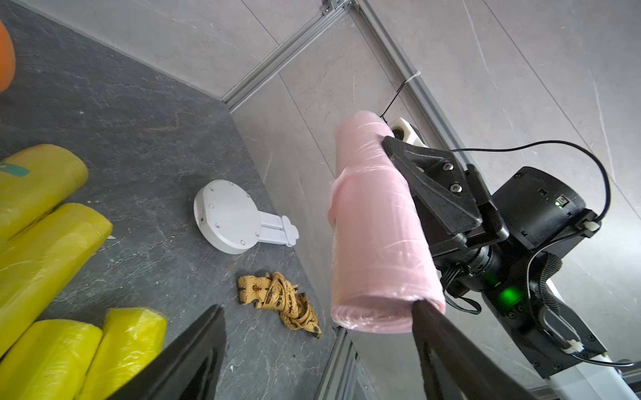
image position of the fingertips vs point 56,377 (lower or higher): higher
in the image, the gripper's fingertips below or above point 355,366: above
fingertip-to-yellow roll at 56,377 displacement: left 19.0 cm, down 9.8 cm, forward 2.6 cm
